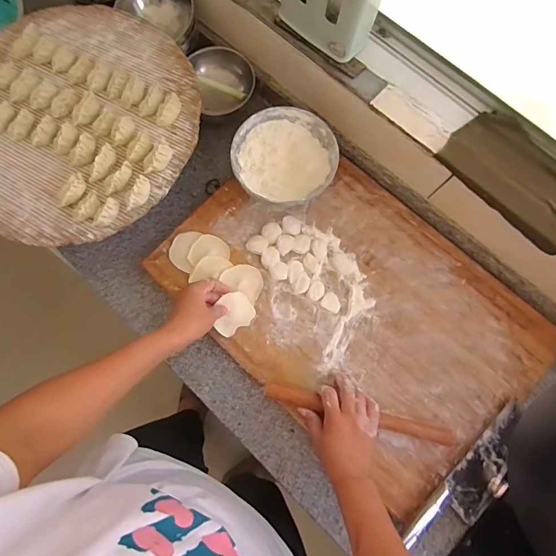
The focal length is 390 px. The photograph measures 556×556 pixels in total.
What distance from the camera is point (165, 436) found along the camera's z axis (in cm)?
119.9

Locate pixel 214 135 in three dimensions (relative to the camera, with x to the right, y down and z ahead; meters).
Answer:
(-0.120, -0.267, 0.719)

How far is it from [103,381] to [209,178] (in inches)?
16.65

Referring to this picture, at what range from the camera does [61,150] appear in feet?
1.855

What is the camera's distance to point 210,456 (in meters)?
1.306

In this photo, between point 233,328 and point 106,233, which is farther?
point 233,328

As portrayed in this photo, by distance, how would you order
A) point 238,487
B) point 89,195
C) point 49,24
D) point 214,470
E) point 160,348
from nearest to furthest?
1. point 160,348
2. point 89,195
3. point 49,24
4. point 238,487
5. point 214,470

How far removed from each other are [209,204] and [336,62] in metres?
0.300

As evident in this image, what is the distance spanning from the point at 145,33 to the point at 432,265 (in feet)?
2.031

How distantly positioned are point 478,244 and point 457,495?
380 millimetres

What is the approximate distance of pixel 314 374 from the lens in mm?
626

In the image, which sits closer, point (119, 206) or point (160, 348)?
point (160, 348)

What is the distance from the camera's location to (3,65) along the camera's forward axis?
0.585m

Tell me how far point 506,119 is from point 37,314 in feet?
5.270

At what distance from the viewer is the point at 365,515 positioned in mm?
480

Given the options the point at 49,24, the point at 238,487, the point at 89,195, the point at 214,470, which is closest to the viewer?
the point at 89,195

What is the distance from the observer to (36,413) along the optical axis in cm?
39.2

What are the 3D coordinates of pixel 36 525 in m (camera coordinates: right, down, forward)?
(-0.181, 0.185, 0.284)

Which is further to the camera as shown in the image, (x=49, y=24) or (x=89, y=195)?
(x=49, y=24)

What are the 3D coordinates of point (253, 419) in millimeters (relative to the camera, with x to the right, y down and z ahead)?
(-42, 224, 628)

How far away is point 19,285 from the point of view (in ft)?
4.967

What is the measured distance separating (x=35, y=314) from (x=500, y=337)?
154.9 cm

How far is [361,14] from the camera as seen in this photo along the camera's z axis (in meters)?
0.527
